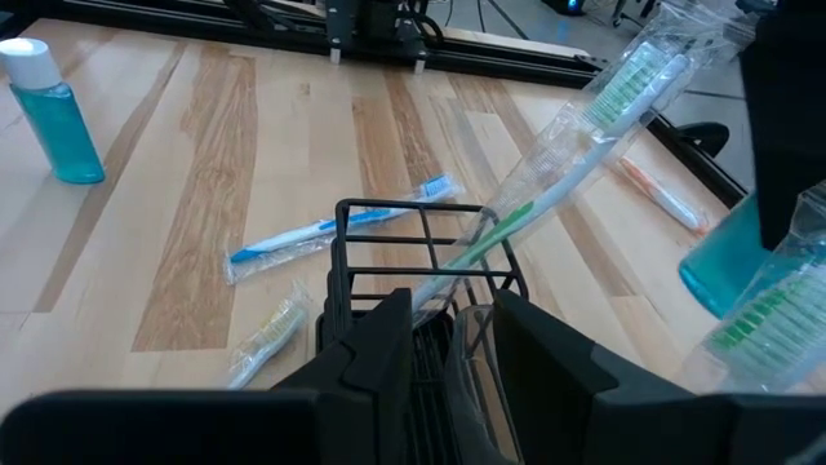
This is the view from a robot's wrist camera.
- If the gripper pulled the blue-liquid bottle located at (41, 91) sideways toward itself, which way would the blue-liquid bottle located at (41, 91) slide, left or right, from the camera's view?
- Right.
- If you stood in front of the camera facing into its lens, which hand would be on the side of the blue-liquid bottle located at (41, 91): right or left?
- Right.
